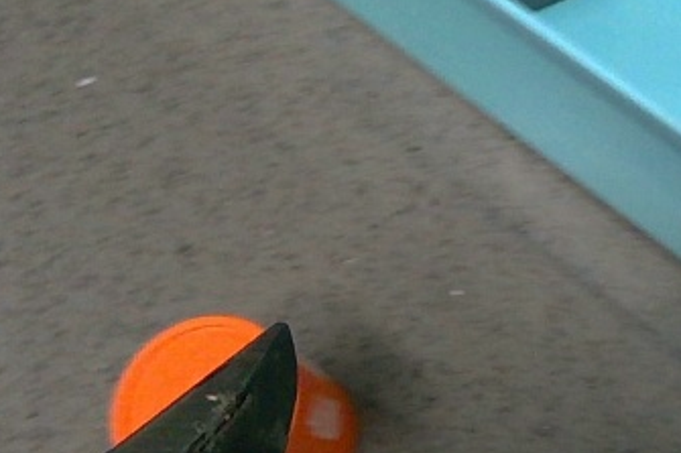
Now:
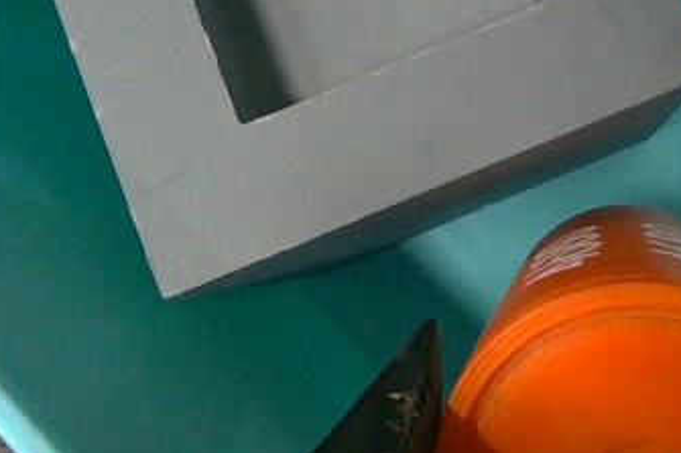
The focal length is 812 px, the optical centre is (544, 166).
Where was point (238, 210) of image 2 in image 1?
out of view
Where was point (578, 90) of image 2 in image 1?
out of view
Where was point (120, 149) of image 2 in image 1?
out of view
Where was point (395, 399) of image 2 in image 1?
on the gripper
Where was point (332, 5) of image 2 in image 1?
out of view
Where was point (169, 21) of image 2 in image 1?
out of view
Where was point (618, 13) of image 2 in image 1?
out of view
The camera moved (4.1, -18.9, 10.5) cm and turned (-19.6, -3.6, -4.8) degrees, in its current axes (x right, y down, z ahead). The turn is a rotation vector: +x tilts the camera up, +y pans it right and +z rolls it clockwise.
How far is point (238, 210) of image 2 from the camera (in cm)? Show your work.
In image 1: out of view, so can't triangulate
Depth ≈ 12.0 cm
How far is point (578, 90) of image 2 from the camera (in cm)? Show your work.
In image 1: out of view, so can't triangulate
Depth ≈ 12.2 cm
